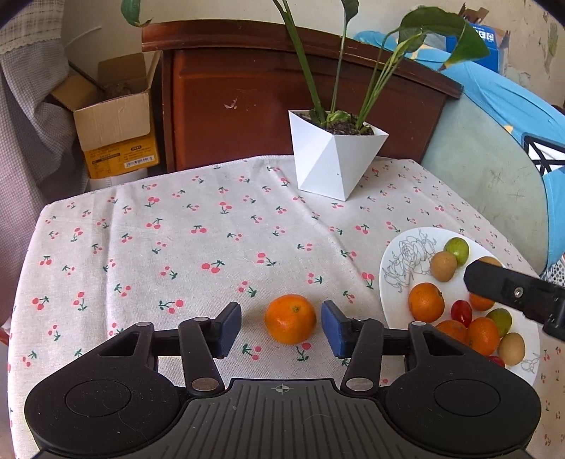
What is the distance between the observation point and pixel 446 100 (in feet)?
1.220

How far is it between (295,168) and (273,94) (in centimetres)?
10.0

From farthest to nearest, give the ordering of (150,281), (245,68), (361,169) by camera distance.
(361,169) > (245,68) > (150,281)

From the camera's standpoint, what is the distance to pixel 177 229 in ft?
0.722

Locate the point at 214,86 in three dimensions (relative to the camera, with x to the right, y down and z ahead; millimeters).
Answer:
(-71, -162, 231)

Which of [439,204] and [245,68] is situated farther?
[439,204]

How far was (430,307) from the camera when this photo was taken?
16.7 centimetres

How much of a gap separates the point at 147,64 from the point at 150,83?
0.812 ft

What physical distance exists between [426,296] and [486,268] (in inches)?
2.53

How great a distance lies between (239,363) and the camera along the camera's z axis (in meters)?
0.148

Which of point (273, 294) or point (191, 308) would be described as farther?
point (273, 294)

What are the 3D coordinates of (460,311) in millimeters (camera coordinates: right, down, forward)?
(144, 55, 176)

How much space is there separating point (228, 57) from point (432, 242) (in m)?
0.280

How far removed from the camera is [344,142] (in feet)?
0.766

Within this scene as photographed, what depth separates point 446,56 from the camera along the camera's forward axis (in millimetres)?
337

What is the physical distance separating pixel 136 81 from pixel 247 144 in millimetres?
426

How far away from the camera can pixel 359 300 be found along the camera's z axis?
19.7 centimetres

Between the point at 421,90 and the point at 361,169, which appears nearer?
the point at 361,169

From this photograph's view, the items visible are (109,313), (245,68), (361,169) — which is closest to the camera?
(109,313)

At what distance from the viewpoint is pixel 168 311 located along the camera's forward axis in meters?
0.163

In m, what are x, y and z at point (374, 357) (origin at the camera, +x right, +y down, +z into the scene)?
(0.028, 0.035, 0.073)

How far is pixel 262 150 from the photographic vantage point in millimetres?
315

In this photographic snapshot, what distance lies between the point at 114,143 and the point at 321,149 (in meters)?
0.323
